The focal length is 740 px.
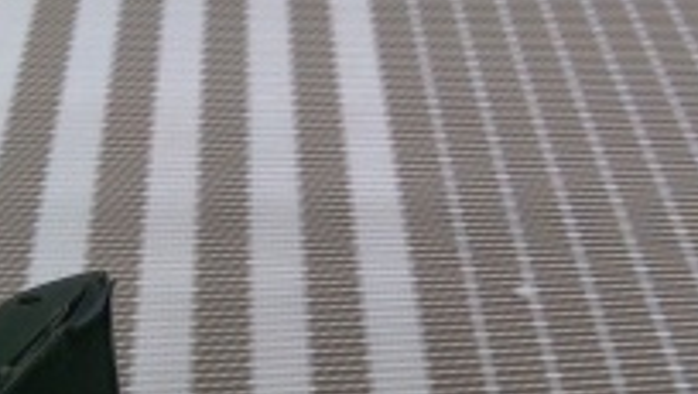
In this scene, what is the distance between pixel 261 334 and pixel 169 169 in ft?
0.158

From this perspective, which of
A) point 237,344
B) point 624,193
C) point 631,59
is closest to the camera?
point 237,344

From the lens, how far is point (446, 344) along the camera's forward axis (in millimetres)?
146

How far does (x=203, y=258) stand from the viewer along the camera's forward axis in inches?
6.12

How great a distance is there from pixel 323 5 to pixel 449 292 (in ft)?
0.317

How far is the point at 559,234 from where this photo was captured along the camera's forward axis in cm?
16.5

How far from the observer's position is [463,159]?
0.177m

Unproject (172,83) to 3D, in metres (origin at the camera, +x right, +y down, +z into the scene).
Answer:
(-0.044, -0.028, 0.188)

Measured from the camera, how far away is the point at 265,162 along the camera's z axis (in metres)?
0.173

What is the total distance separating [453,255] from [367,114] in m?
0.045

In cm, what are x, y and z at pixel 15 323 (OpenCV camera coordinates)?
(-3.6, 1.4, 7.9)

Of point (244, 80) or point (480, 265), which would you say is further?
point (244, 80)

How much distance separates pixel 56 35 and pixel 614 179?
0.477 feet

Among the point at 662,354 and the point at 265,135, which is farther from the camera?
the point at 265,135

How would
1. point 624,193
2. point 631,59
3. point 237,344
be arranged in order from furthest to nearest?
1. point 631,59
2. point 624,193
3. point 237,344

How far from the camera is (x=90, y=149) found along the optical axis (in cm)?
17.3

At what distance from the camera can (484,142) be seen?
0.181m

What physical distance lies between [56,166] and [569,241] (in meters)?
0.117

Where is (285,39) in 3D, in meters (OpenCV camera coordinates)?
(-0.017, -0.041, 0.201)

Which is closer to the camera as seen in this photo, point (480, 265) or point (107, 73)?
point (480, 265)

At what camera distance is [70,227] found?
0.521 feet

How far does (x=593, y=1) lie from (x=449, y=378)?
130mm

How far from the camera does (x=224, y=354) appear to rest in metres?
0.142
